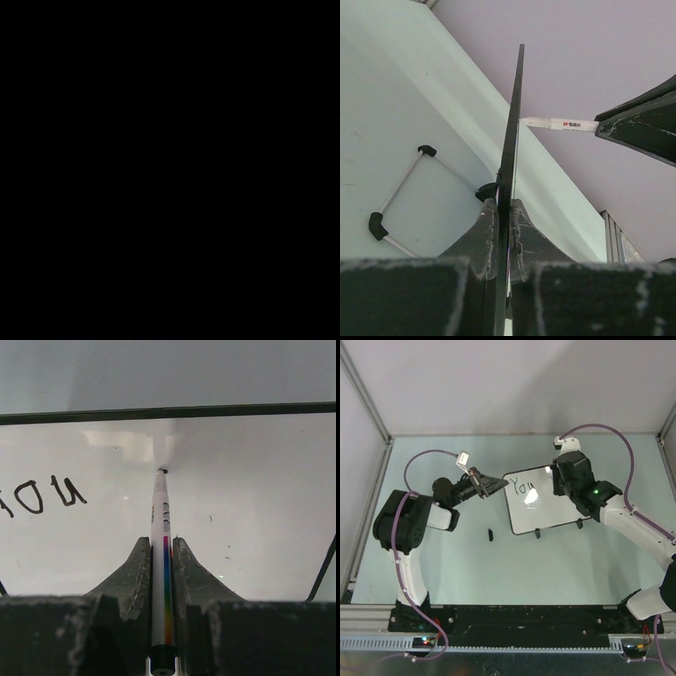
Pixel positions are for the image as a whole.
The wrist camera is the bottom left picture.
Tell the distance of the fingers tips to the whiteboard at (257, 501).
About 9.7 centimetres
If I'm looking through this camera, how far away is the white marker at (160, 509)?
About 16.3 centimetres
What left-right shift would put the TCP in line with the white marker at (160, 509)?
0.2 centimetres left
